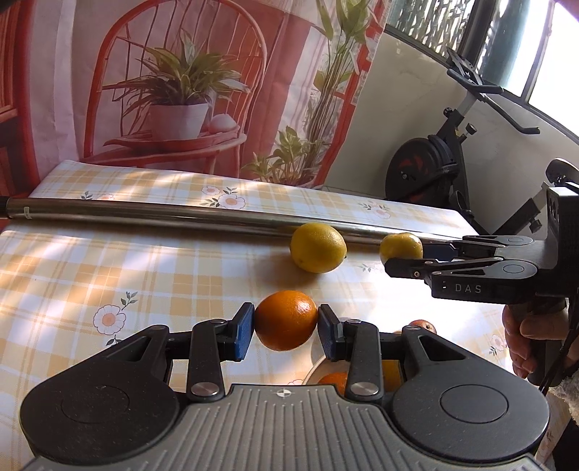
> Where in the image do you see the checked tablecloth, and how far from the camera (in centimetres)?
(145, 275), 24.0 centimeters
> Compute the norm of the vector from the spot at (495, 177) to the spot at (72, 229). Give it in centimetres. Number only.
155.1
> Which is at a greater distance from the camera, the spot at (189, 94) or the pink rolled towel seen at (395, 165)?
pink rolled towel not visible
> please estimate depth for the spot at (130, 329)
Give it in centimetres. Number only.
19.5
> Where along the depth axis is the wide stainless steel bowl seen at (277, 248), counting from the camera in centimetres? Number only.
not found
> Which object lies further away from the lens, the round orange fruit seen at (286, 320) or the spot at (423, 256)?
spot at (423, 256)
